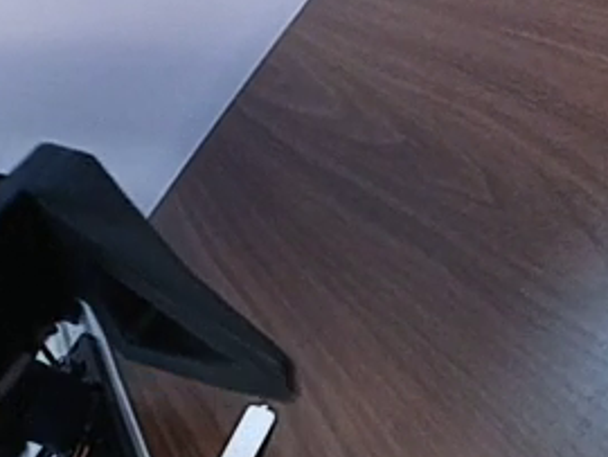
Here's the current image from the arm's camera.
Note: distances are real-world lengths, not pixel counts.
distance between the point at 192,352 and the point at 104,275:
3.1 cm
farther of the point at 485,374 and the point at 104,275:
the point at 485,374
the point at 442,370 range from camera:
36.6 cm
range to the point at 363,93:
54.1 cm
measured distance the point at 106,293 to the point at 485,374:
20.5 cm
